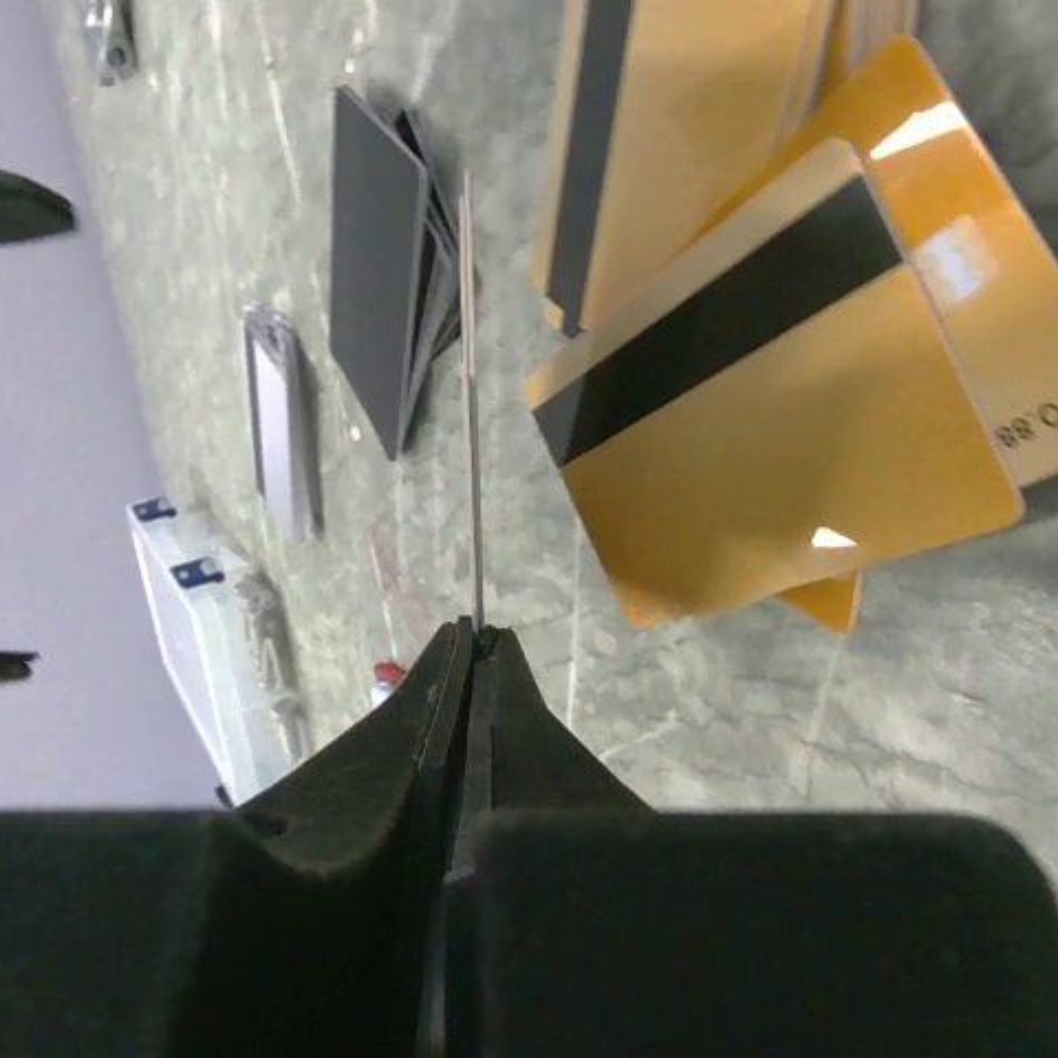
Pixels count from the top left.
How wide do my fingers need to spread to hold the gold card at column 759, row 419?
About 5.4 centimeters
Give the depth of the gold card at column 759, row 419 relative to the camera.
About 14.3 centimeters
Give the depth of the orange-gold credit card at column 1050, row 384 relative to the camera.
About 11.0 centimeters
